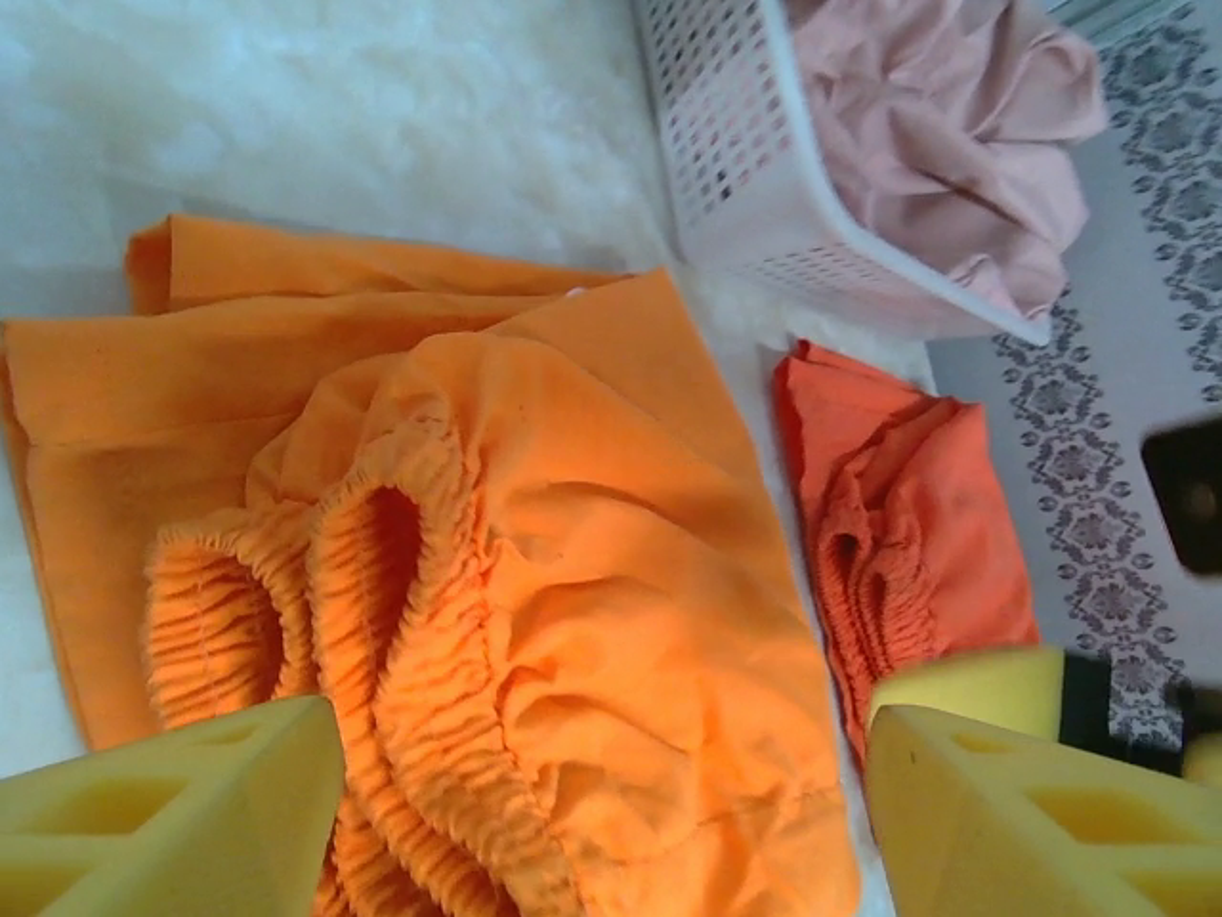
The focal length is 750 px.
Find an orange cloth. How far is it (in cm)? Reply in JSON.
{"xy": [516, 516], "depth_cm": 22.9}
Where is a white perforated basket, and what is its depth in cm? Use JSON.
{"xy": [760, 214], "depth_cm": 36.1}
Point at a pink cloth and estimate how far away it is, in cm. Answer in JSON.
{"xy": [948, 104], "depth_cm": 52.8}
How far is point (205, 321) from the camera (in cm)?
20.6
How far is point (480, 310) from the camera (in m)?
0.280
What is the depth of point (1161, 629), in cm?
59.4
